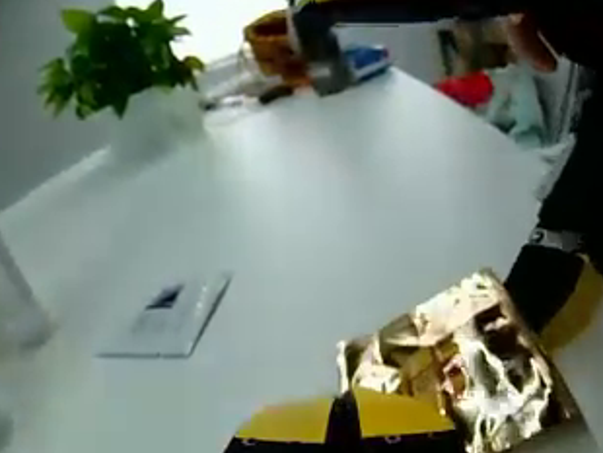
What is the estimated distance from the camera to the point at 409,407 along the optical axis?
96 mm

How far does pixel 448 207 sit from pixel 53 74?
0.883 metres

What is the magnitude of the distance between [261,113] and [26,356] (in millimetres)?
649

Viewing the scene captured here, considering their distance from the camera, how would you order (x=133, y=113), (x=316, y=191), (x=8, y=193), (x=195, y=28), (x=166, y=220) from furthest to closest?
(x=8, y=193)
(x=195, y=28)
(x=133, y=113)
(x=166, y=220)
(x=316, y=191)

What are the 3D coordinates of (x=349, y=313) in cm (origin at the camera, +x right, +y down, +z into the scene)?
(2.0, 3.7, 16.9)

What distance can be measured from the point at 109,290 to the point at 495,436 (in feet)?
0.825

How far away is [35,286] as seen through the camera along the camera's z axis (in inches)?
12.50

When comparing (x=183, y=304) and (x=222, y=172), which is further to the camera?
(x=222, y=172)

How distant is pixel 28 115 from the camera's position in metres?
2.179

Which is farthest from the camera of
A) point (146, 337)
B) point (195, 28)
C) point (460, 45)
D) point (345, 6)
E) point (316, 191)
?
point (195, 28)

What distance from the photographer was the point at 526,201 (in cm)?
19.8

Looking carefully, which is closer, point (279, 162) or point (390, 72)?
point (279, 162)

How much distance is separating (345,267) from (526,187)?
4.51 inches

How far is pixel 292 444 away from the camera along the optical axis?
0.281 feet

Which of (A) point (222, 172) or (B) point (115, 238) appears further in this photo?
(A) point (222, 172)

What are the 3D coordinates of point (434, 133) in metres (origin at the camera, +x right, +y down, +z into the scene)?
(0.119, -0.084, 0.351)

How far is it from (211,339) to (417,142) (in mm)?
246

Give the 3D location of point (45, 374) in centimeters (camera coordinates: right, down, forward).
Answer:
(-14.6, 8.4, 19.0)

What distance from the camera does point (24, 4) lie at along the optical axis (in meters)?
1.880

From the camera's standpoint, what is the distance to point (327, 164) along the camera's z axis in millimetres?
361

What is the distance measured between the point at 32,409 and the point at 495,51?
2.113 metres

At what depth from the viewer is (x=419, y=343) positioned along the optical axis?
120 millimetres

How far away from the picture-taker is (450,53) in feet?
6.186
